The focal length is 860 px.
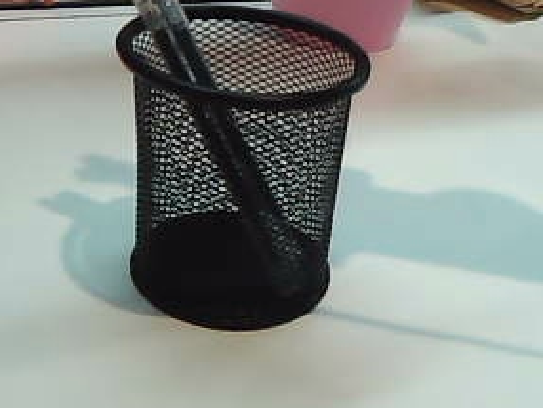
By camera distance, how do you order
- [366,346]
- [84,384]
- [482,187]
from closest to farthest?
[84,384] → [366,346] → [482,187]

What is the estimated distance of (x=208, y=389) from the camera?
0.998ft

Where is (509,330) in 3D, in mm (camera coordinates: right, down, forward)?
(98, 52, 347)

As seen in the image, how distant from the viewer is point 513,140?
19.91 inches

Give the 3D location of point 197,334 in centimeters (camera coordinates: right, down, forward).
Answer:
(-2.8, 5.0, 33.0)

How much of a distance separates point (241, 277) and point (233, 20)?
102 millimetres

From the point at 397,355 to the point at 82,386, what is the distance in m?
0.116

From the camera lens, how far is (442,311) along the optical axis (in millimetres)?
355

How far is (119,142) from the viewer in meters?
0.455

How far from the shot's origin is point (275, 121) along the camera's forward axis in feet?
0.963

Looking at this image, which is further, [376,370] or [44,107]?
[44,107]

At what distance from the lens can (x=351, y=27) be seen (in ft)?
1.933

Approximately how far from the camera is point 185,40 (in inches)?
13.01

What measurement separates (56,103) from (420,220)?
208 mm

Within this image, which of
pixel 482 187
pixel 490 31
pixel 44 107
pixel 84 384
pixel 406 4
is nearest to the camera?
pixel 84 384

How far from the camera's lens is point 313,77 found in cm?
34.1

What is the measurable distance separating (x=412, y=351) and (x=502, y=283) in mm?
70

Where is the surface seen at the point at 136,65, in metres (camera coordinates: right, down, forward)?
(-0.045, -0.046, 0.300)

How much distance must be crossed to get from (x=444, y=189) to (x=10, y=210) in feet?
0.692

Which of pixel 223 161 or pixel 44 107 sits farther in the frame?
pixel 44 107

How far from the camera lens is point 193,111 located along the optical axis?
294 mm

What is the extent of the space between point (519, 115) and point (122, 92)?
0.241 m

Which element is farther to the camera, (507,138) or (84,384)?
(507,138)
